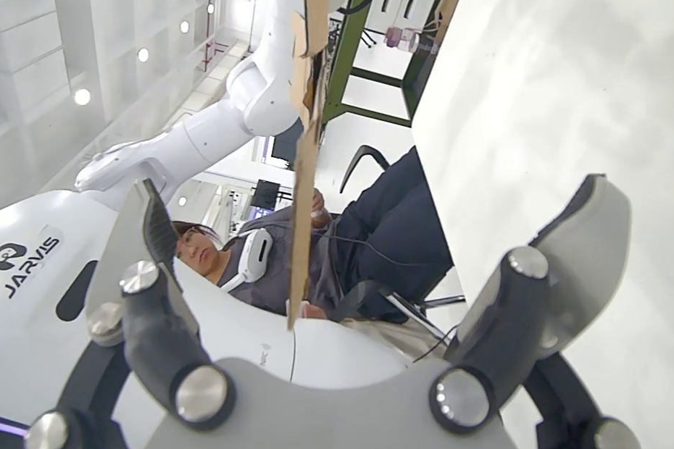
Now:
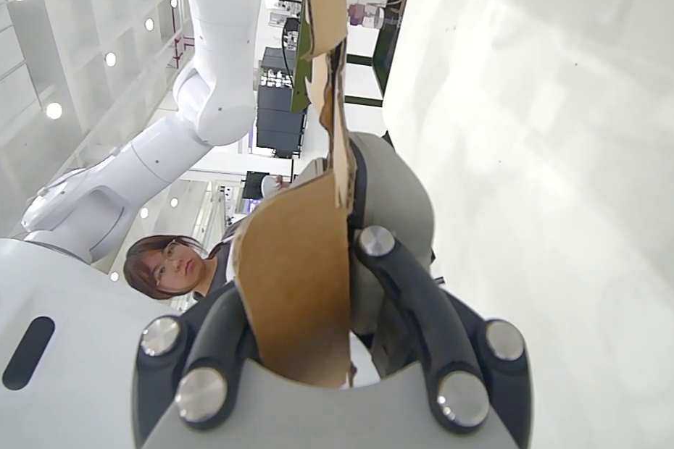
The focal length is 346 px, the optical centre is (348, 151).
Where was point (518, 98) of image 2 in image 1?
[548, 120]
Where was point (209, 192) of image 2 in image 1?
[218, 195]
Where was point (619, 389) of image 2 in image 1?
[622, 369]
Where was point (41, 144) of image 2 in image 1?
[65, 126]
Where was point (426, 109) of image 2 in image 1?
[458, 127]
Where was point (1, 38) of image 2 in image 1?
[43, 22]
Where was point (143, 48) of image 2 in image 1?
[175, 49]
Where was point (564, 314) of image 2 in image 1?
hidden
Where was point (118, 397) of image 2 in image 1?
hidden
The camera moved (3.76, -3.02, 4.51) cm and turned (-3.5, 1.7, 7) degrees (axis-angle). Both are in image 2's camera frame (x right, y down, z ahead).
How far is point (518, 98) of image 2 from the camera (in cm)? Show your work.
Match in image 1: (548, 120)
Lens distortion: too large to triangulate
Depth by eye ≈ 31.1 cm
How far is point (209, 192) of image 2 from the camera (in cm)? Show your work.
Match in image 1: (218, 195)
Lens distortion: small
Corrected for the turn = (218, 195) rotated by (3.5, -1.7, -7) degrees = (212, 190)
Shift in x = 212 − 209 = 3 px, too small to triangulate
Depth by eye ≈ 589.1 cm
